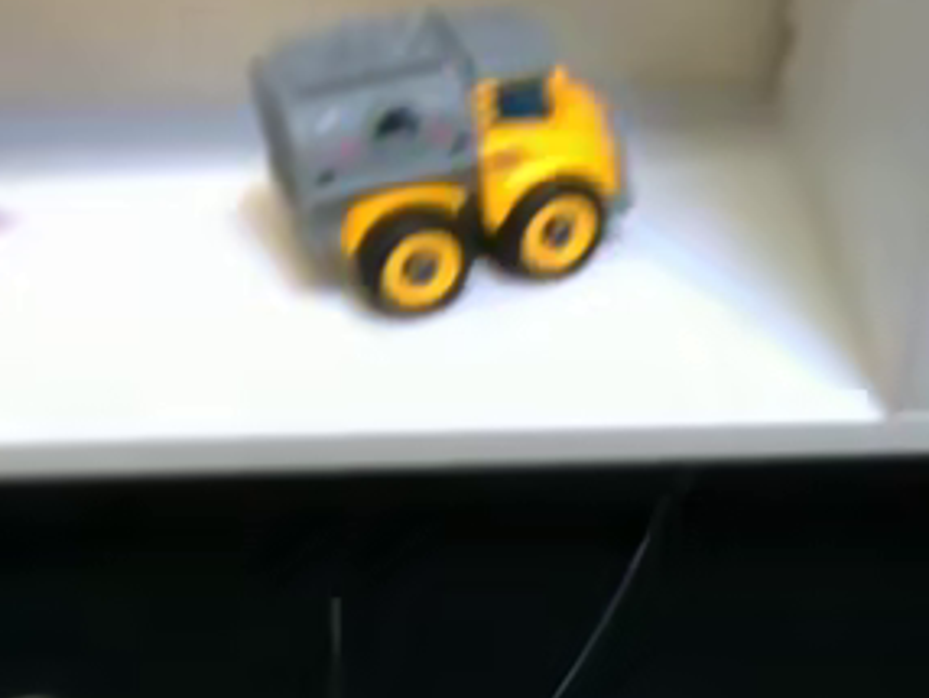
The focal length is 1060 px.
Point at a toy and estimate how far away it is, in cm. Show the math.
Location: (443, 144)
Edge pixels: (410, 17), (472, 256)
Size in the image = √((472 − 410)² + (256 − 17)²) = 247 px
Real size ≈ 6.6 cm
Depth = focal length × real size ÷ size in the image = 1060 × 6.6 ÷ 247 = 28.3 cm
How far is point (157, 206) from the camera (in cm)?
35.4
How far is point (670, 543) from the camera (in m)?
0.36
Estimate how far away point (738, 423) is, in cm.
27.3
